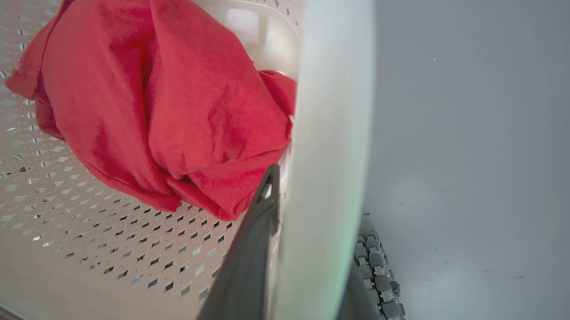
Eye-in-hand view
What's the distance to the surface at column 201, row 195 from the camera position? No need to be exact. About 18 centimeters
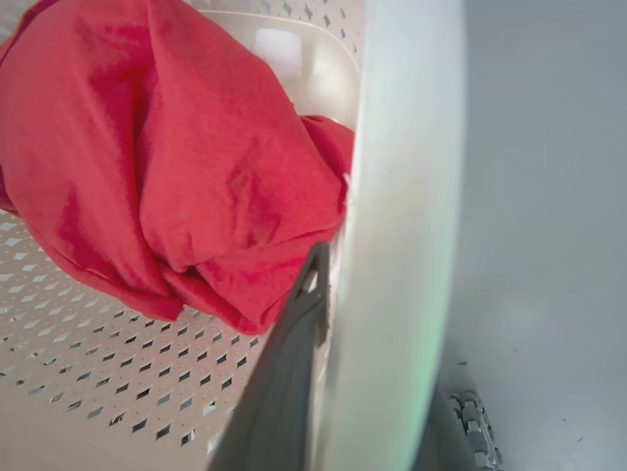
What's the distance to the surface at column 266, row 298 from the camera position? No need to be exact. About 19 centimeters
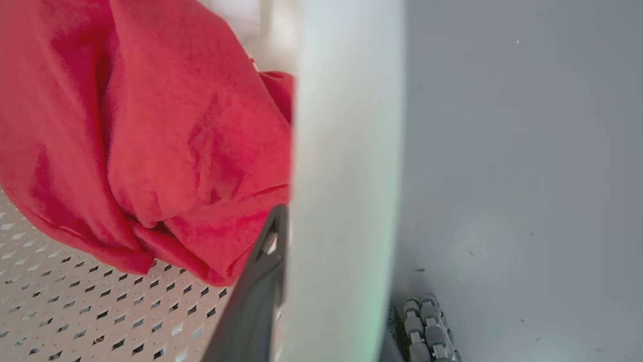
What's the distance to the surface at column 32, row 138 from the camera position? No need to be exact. About 15 centimeters
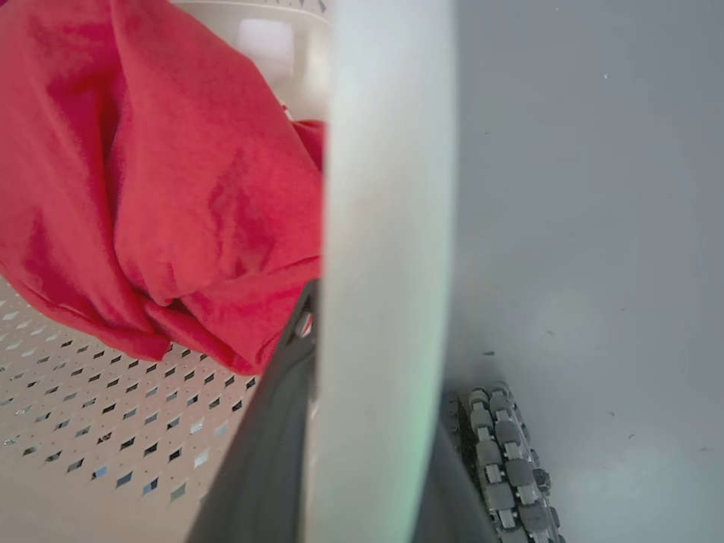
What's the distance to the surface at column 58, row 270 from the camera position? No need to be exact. About 17 centimeters
